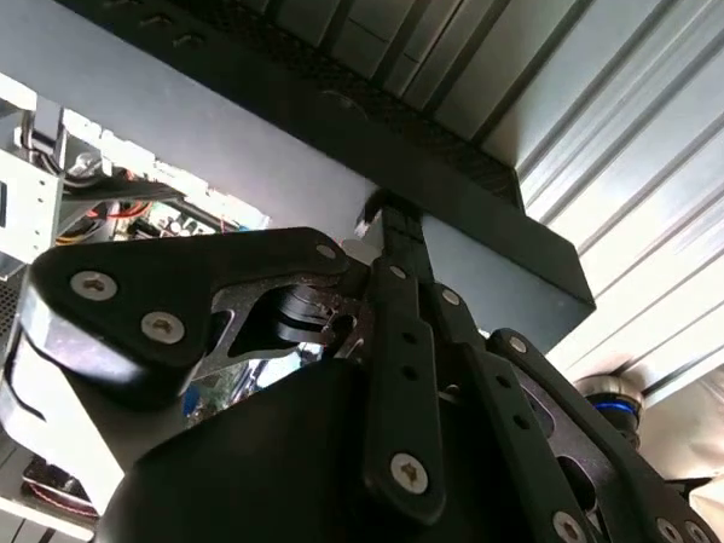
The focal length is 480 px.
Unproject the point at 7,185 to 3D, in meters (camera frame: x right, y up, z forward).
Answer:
(-0.157, 0.038, 0.210)

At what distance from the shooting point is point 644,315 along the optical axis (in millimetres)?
390

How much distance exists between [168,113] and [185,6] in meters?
0.134

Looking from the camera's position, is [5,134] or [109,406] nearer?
[109,406]

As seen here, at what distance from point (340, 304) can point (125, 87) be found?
116mm

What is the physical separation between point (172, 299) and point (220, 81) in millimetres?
113

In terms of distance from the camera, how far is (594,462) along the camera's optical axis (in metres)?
0.094

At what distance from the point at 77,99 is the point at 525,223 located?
7.08 inches

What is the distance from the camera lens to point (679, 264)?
0.358m

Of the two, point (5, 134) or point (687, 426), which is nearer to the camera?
point (5, 134)

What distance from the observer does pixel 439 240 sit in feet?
0.590

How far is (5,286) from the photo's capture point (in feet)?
1.218

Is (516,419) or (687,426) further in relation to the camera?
(687,426)

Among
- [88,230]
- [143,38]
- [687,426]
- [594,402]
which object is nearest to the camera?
[143,38]

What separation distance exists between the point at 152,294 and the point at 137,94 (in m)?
0.118

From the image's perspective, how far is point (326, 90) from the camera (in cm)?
27.5

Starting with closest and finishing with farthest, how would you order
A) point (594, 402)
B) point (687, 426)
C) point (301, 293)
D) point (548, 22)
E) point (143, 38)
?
1. point (301, 293)
2. point (143, 38)
3. point (548, 22)
4. point (594, 402)
5. point (687, 426)

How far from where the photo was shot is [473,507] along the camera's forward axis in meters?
0.071

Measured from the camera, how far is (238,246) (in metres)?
0.099

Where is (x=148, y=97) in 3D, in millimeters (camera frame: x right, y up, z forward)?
(-74, 60, 164)

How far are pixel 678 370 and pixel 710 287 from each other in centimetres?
9.5

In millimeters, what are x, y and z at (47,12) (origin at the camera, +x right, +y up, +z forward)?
(-101, 83, 152)

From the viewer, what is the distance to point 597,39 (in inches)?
11.00
